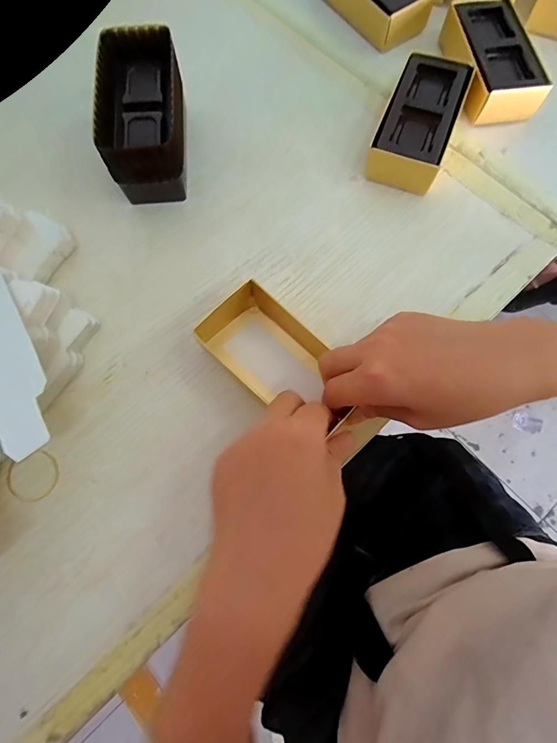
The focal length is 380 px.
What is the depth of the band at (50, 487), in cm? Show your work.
Edges: (5, 476), (59, 476)
Actual size ≈ 3.7 cm
Apparent size = 59 − 5 = 54 px
Depth = focal length × actual size ÷ apparent size = 380 × 3.7 ÷ 54 = 26.0 cm
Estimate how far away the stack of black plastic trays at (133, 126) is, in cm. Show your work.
Edges: (137, 26), (140, 204)
Actual size ≈ 14.6 cm
Apparent size = √((140 − 137)² + (204 − 26)²) = 178 px
Depth = focal length × actual size ÷ apparent size = 380 × 14.6 ÷ 178 = 31.2 cm
